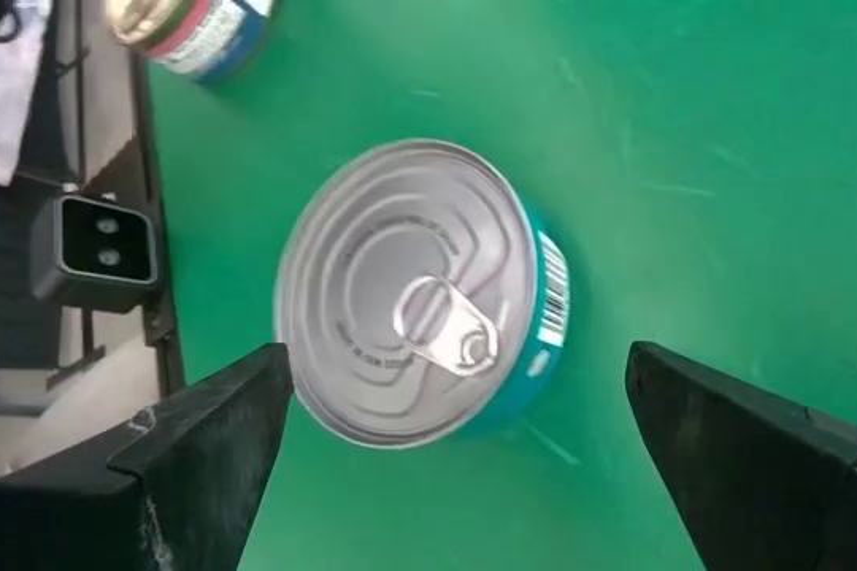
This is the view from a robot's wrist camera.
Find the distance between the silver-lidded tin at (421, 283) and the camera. 5.5 inches
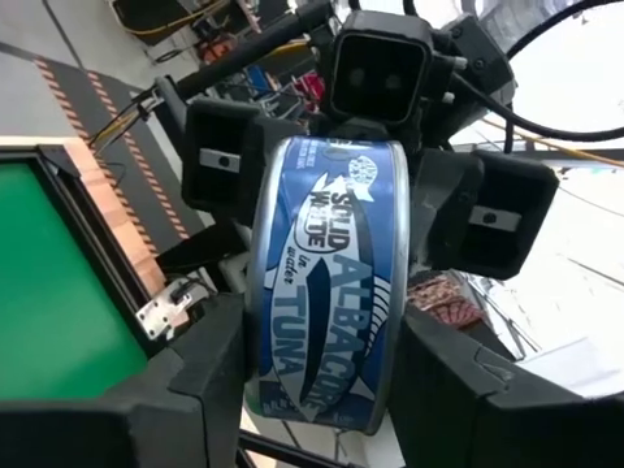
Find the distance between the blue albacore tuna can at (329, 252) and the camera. 3.5 inches
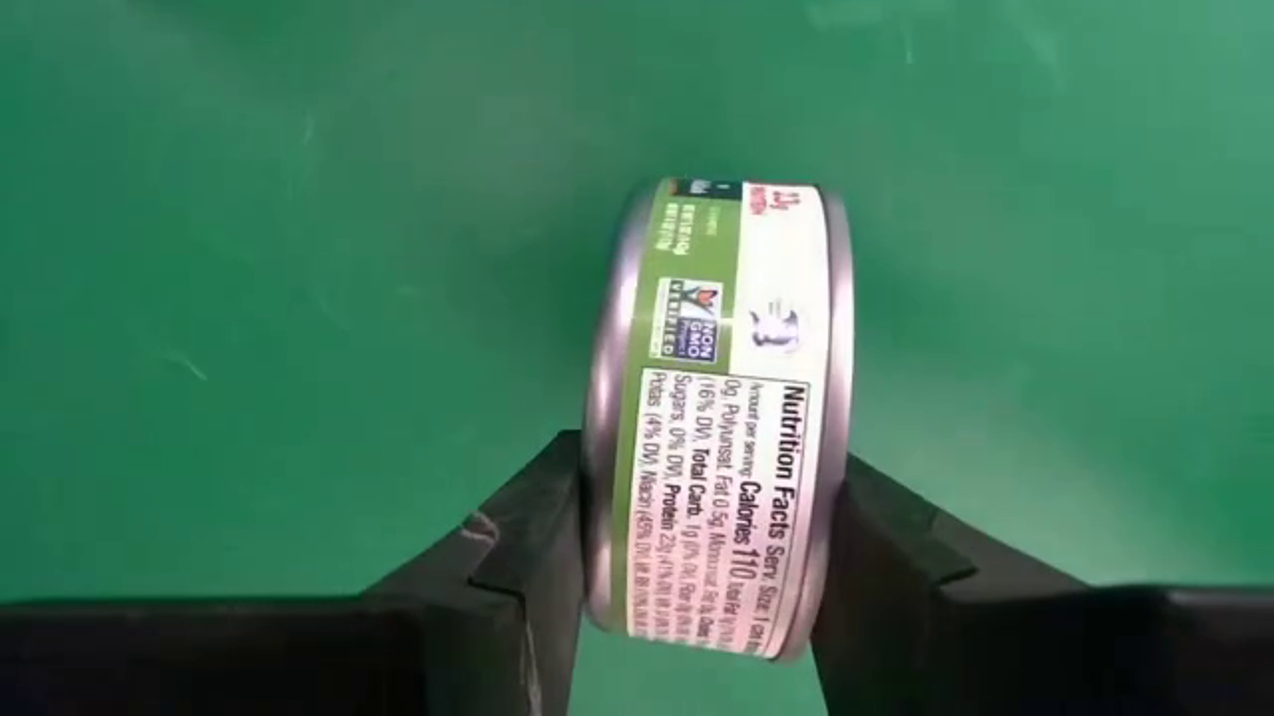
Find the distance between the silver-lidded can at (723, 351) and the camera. 3.3 inches
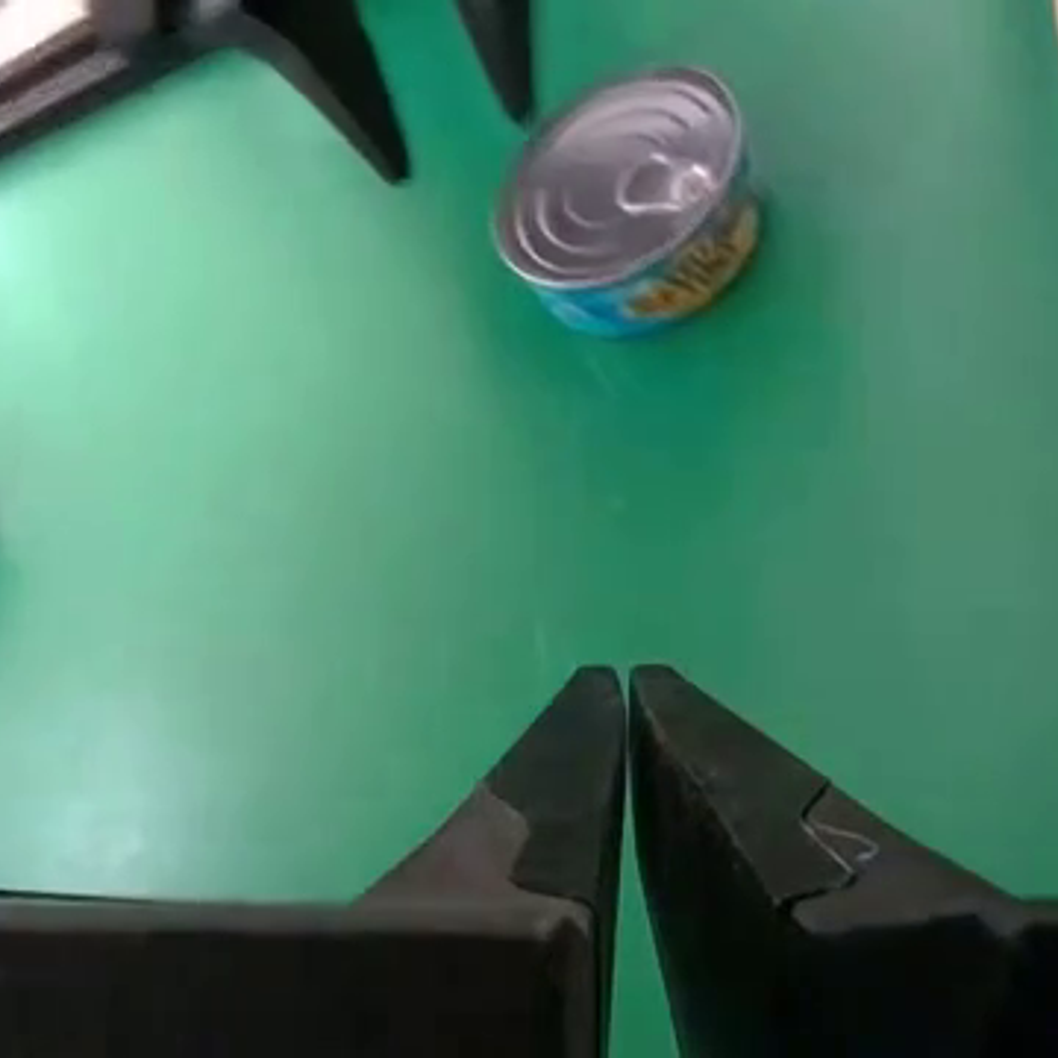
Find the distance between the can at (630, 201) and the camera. 11.6 inches
